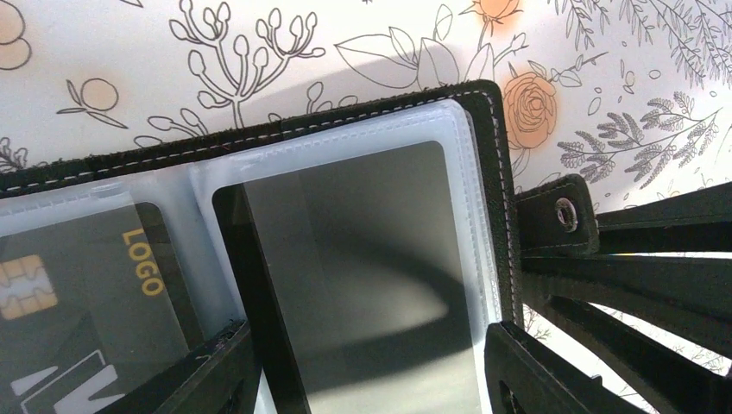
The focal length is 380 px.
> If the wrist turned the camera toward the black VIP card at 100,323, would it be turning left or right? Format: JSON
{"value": "left"}
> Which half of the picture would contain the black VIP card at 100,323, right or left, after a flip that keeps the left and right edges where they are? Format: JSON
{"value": "left"}
